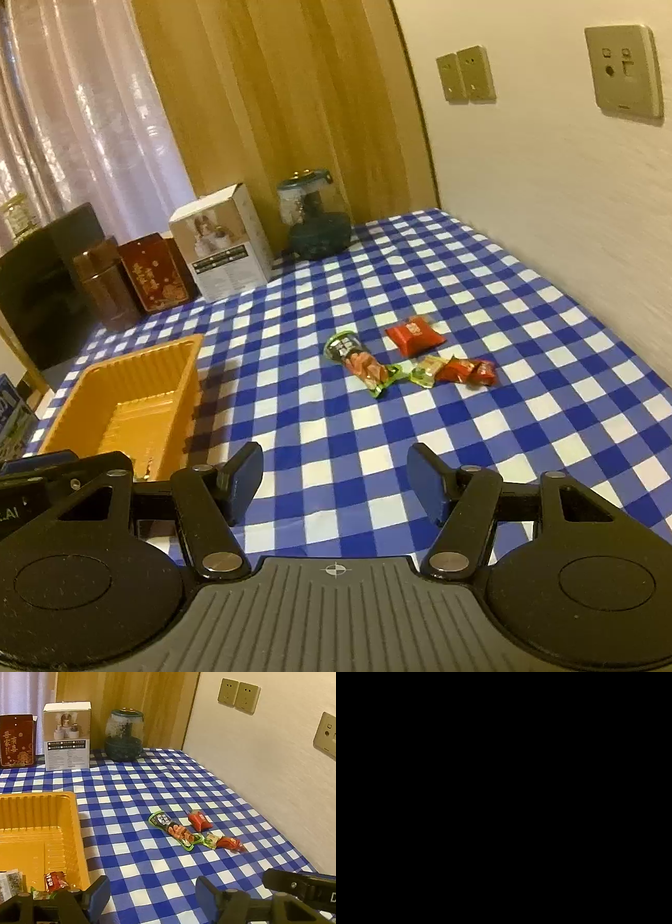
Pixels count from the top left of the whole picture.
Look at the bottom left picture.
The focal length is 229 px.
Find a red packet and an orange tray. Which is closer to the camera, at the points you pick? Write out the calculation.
Red packet: at (200, 821), depth ≈ 48.3 cm
Orange tray: at (23, 805), depth ≈ 39.4 cm
Compare the depths: 39.4 < 48.3
Closer to the camera: orange tray
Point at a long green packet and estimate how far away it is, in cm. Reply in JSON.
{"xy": [175, 830], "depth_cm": 45.4}
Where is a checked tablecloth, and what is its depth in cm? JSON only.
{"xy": [129, 790], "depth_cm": 59.1}
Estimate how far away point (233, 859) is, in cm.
44.2
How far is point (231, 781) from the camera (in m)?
0.704
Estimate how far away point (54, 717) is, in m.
0.524
